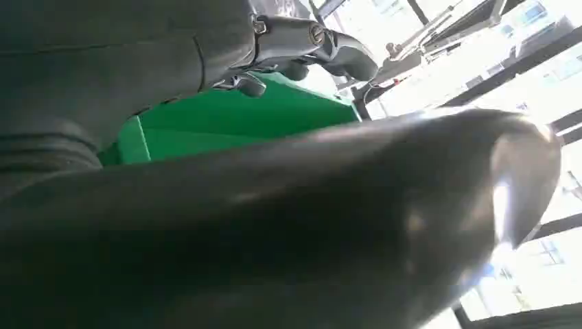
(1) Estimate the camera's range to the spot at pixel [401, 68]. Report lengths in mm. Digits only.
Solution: 1799
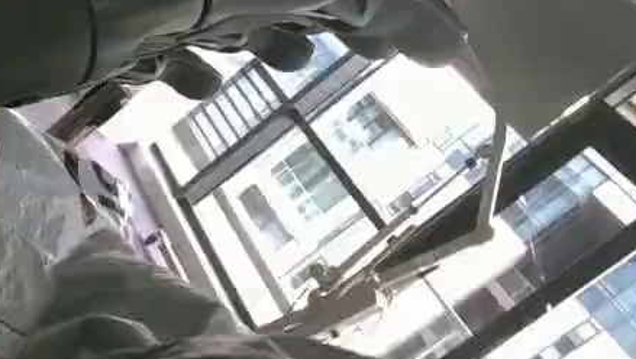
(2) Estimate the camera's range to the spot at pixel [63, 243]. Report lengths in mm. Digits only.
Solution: 560
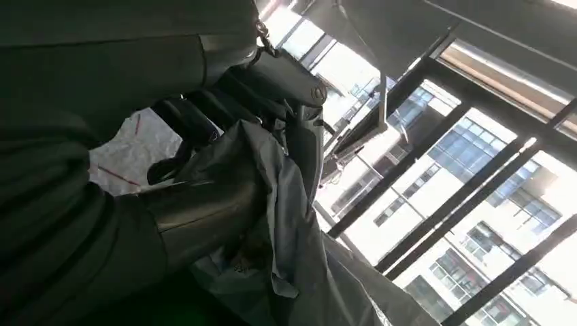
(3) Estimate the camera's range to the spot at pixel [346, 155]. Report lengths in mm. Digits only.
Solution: 2111
